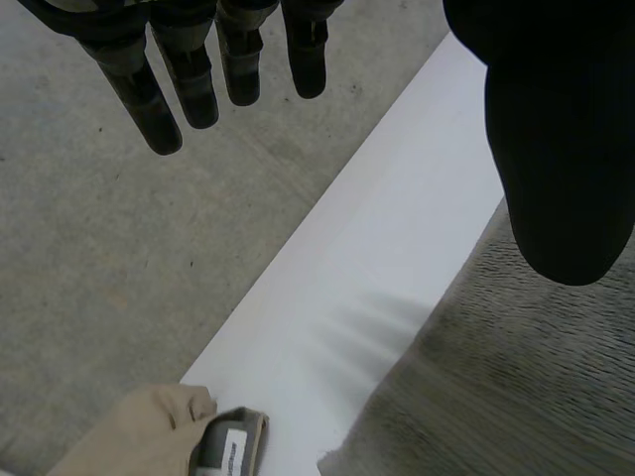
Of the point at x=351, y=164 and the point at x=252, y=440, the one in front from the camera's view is the point at x=252, y=440.
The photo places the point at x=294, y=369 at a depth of thirty-seven centimetres.
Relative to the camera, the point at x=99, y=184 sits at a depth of fifty-five centimetres.
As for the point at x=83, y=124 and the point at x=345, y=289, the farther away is the point at x=83, y=124.
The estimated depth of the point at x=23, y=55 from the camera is fifty centimetres.
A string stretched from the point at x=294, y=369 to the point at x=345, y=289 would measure nine centimetres.
